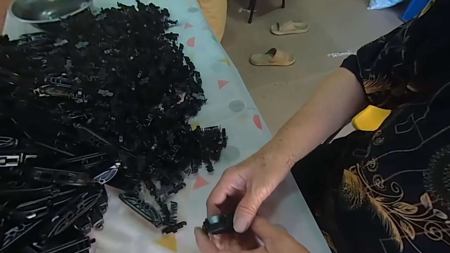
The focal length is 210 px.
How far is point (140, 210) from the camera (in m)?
0.319
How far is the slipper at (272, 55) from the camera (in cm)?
137.4
